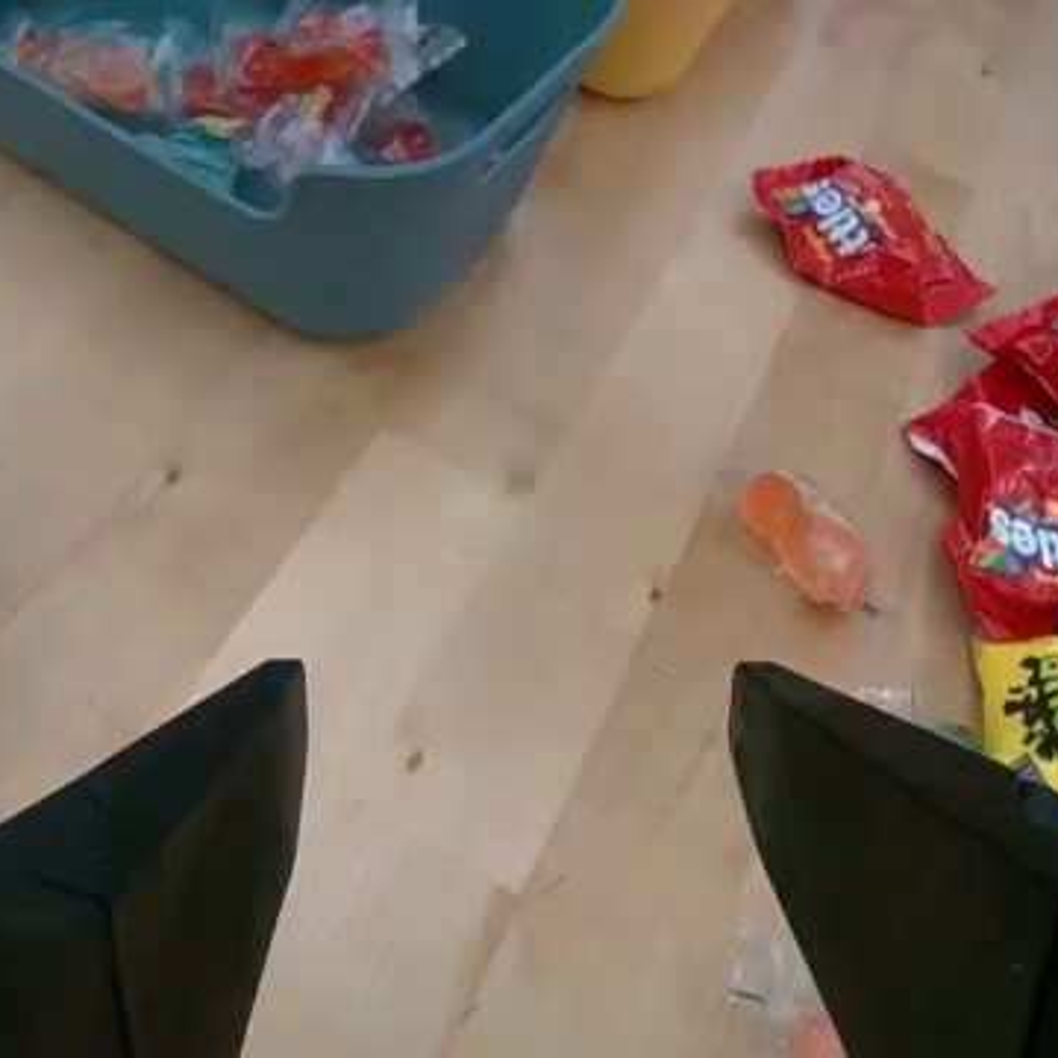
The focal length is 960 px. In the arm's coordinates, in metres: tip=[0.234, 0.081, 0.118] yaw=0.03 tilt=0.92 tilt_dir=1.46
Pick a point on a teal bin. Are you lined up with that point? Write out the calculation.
Teal bin: pixel (345, 248)
Where the gripper would land if lowered straight down: (395, 913)
Error right in the picture ≈ -0.025 m
Error up in the picture ≈ 0.152 m
Picture right, in the arm's axes = (cos(yaw), sin(yaw)) = (cos(0.03), sin(0.03)) = (1.000, 0.030)
Picture up, in the arm's axes = (-sin(yaw), cos(yaw)) = (-0.030, 1.000)
Move = error right · picture right + error up · picture up = -0.025 · (1.000, 0.030) + 0.152 · (-0.030, 1.000) = (-0.030, 0.151) m
Goal = tip + move = (0.234, 0.081) + (-0.030, 0.151) = (0.204, 0.232) m
Length of the move = √((-0.030)² + 0.151²) = 0.154 m
Lined up (within 0.02 m)? 0.154 ≥ 0.02, so no
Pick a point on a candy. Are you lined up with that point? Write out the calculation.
Candy: pixel (868, 251)
Where the gripper would land if lowered straight down: (395, 913)
Error right in the picture ≈ 0.160 m
Error up in the picture ≈ 0.225 m
Picture right, in the arm's axes = (cos(yaw), sin(yaw)) = (cos(0.03), sin(0.03)) = (1.000, 0.030)
Picture up, in the arm's axes = (-sin(yaw), cos(yaw)) = (-0.030, 1.000)
Move = error right · picture right + error up · picture up = 0.160 · (1.000, 0.030) + 0.225 · (-0.030, 1.000) = (0.153, 0.230) m
Goal = tip + move = (0.234, 0.081) + (0.153, 0.230) = (0.387, 0.311) m
Length of the move = √(0.153² + 0.230²) = 0.276 m
Lined up (within 0.02 m)? 0.276 ≥ 0.02, so no
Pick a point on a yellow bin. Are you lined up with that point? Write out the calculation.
Yellow bin: pixel (633, 48)
Where the gripper would land if lowered straight down: (395, 913)
Error right in the picture ≈ 0.074 m
Error up in the picture ≈ 0.300 m
Picture right, in the arm's axes = (cos(yaw), sin(yaw)) = (cos(0.03), sin(0.03)) = (1.000, 0.030)
Picture up, in the arm's axes = (-sin(yaw), cos(yaw)) = (-0.030, 1.000)
Move = error right · picture right + error up · picture up = 0.074 · (1.000, 0.030) + 0.300 · (-0.030, 1.000) = (0.065, 0.302) m
Goal = tip + move = (0.234, 0.081) + (0.065, 0.302) = (0.299, 0.383) m
Length of the move = √(0.065² + 0.302²) = 0.309 m
Lined up (within 0.02 m)? 0.309 ≥ 0.02, so no
